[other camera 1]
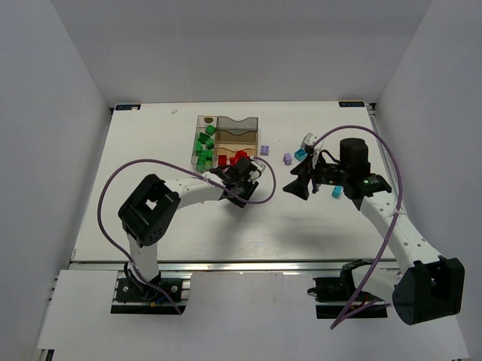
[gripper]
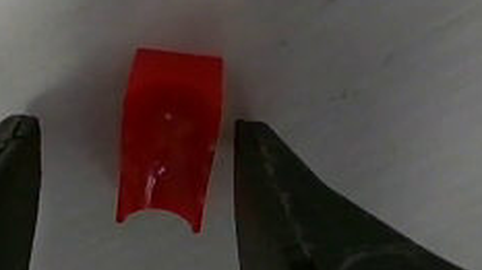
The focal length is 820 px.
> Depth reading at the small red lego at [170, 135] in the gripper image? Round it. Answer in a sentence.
It's 5 inches away.
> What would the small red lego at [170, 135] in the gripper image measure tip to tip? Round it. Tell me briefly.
Around 1 inch, longest side.
